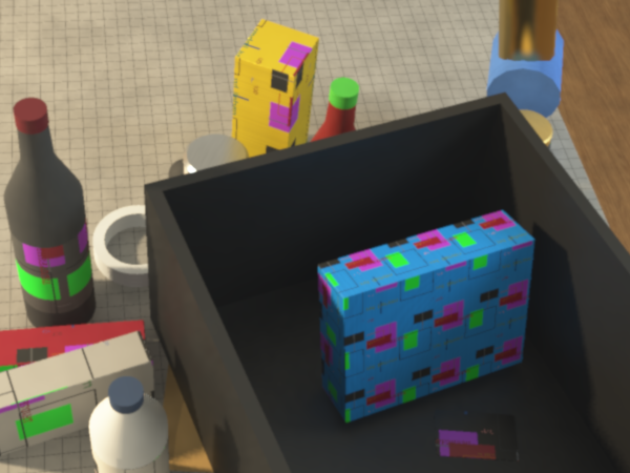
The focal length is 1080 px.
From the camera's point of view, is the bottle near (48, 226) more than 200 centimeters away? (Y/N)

N.

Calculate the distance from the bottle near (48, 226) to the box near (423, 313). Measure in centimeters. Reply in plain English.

About 37.4 centimeters, straight-line.

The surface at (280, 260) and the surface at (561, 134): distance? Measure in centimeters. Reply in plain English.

Straight line: 46.9 centimeters.

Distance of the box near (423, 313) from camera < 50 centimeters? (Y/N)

N.

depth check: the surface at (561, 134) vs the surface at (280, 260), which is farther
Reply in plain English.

The surface at (561, 134) is further.

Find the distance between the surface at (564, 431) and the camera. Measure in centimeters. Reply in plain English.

About 114.6 centimeters from the camera.

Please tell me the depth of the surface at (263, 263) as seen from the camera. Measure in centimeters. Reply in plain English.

Around 118.0 centimeters.

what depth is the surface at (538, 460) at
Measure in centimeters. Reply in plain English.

I'd estimate 112.1 centimeters.

